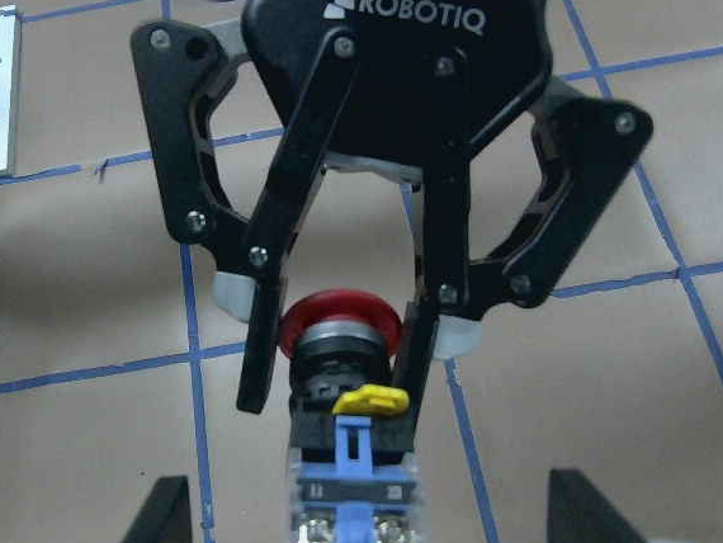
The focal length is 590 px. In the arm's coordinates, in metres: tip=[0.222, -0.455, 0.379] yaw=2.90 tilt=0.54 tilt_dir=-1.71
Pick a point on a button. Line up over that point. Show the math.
Button: pixel (350, 461)
Spot straight below the gripper: (366, 492)
Gap right in the image ~ -0.004 m
Gap up in the image ~ 0.009 m
Image right, in the arm's axes = (cos(yaw), sin(yaw)) = (cos(2.90), sin(2.90)) = (-0.971, 0.239)
Image up, in the arm's axes = (-sin(yaw), cos(yaw)) = (-0.239, -0.971)
Move = gap right * image right + gap up * image up = -0.004 * (-0.971, 0.239) + 0.009 * (-0.239, -0.971) = (0.002, -0.010) m
New position = tip + move = (0.222, -0.455) + (0.002, -0.010) = (0.224, -0.465) m
Length of the move = sqrt(0.002**2 + (-0.010)**2) = 0.010 m
Lined up to begin with (within 0.02 m)? 0.010 < 0.02, so yes
